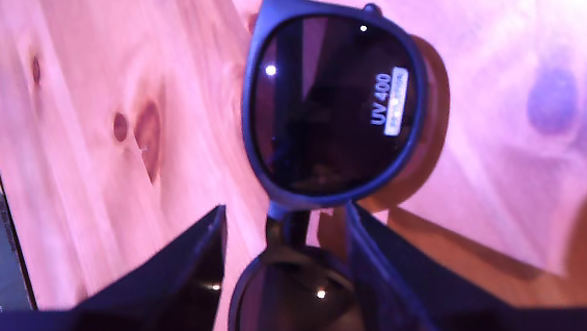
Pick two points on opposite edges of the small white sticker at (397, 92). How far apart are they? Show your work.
Physical span ≈ 1.8 cm
Edges: (392, 136), (401, 68)
Span in the image = √((401 - 392)² + (136 - 68)²) = 69 px
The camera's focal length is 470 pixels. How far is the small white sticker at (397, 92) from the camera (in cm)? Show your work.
Distance = focal length × physical span / span in the image = 470 × 1.8 / 69 = 12.3 cm
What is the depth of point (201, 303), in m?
0.10
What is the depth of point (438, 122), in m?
0.14
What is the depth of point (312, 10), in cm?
12.8
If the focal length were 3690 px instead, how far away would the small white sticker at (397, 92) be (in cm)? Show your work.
Distance = focal length × physical span / span in the image = 3690 × 1.8 / 69 = 96.3 cm
